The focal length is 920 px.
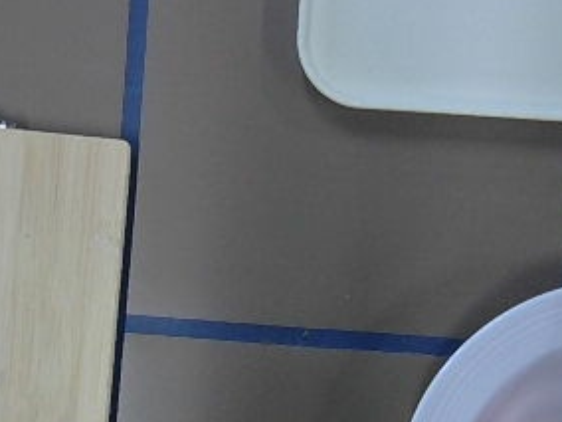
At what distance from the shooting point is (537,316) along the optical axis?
18.47 inches

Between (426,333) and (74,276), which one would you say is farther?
(426,333)

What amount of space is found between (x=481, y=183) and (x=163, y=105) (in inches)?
6.85

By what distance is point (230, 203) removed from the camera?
0.49 meters

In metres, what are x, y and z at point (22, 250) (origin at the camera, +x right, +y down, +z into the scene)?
(-0.133, 0.020, 0.464)

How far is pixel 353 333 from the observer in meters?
0.49

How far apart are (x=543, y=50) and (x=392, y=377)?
0.19 metres

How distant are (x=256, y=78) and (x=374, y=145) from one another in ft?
0.24

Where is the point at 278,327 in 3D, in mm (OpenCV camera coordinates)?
(-2, 62, 488)

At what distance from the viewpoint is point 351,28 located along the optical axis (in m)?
0.50

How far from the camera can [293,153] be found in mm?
494

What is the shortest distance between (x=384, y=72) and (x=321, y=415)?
0.18 metres

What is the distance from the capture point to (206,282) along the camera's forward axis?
486 millimetres

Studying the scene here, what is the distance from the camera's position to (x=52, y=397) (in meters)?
0.46

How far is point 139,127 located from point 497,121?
0.623ft

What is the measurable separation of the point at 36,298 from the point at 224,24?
17.3cm

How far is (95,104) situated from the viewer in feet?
1.59

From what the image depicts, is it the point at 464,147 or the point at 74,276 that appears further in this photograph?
the point at 464,147

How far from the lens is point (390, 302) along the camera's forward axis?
49.5cm

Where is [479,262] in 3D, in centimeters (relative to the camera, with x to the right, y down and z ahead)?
(10.6, 2.8, 50.1)

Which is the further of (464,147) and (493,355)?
(464,147)
